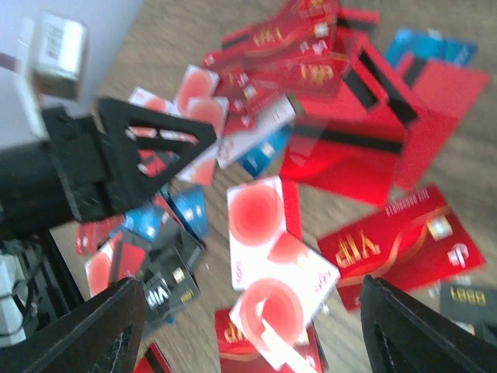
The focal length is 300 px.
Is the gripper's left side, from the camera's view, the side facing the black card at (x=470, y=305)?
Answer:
no
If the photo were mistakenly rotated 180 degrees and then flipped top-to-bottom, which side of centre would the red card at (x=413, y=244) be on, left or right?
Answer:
left
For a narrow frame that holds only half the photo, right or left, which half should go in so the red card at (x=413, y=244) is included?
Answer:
right
